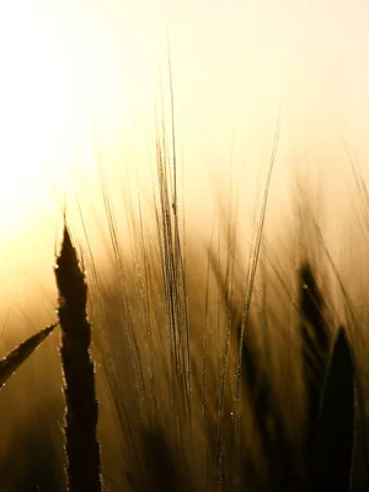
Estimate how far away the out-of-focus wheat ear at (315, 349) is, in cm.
73.0
